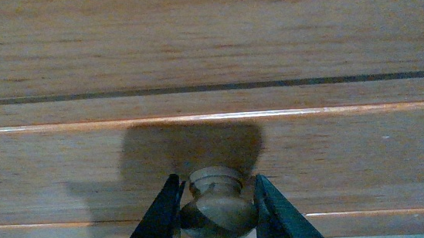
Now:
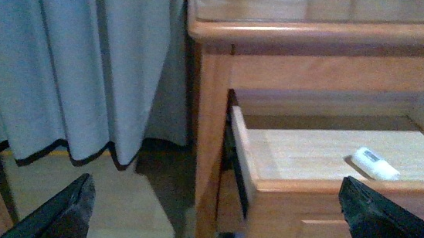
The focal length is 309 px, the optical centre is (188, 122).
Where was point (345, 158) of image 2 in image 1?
out of view
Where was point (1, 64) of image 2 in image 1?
out of view
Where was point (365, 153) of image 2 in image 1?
out of view
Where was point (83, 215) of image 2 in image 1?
on the gripper
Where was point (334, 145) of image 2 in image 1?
out of view
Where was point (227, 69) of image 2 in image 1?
out of view
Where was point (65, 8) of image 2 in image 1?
out of view
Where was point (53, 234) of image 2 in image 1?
on the gripper
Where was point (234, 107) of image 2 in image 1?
out of view
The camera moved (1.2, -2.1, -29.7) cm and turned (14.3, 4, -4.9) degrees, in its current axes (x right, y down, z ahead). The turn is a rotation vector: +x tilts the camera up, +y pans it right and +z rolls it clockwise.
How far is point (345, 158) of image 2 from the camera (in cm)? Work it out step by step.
In image 1: out of view, so can't triangulate
Estimated depth ≈ 40.9 cm
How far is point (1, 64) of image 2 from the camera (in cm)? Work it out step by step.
In image 1: out of view, so can't triangulate
Estimated depth ≈ 68.2 cm
